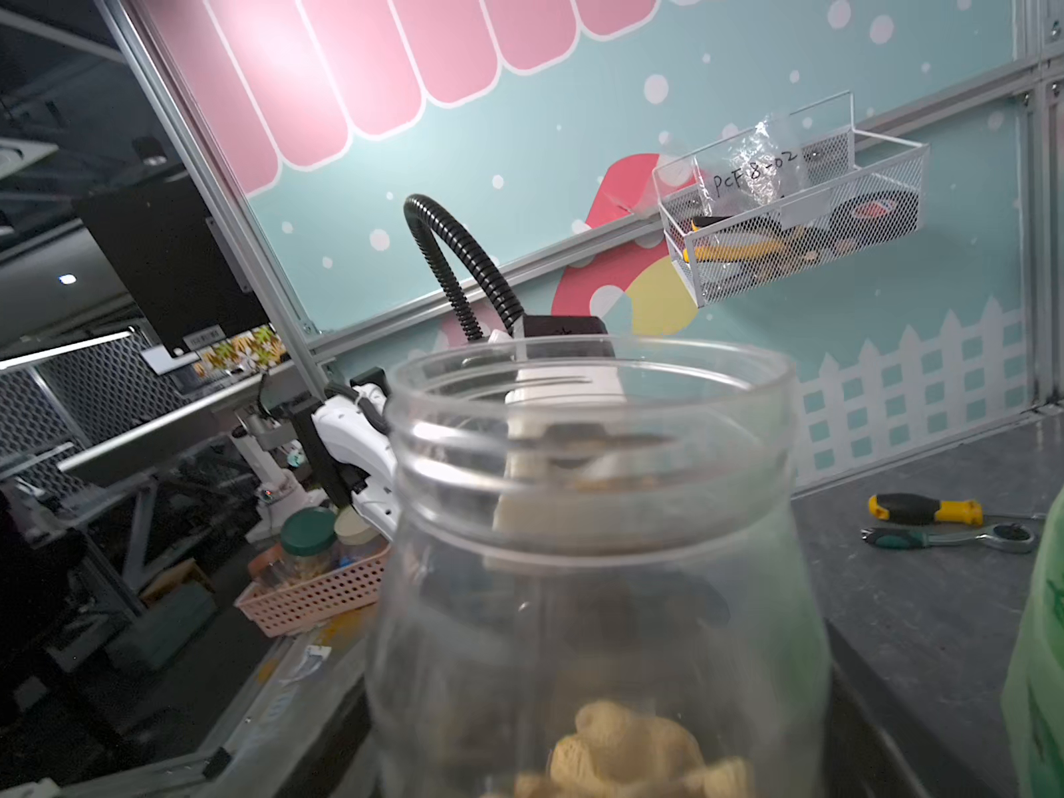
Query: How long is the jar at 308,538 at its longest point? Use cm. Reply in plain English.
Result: In real life, the jar at 308,538 is about 11.1 cm long.
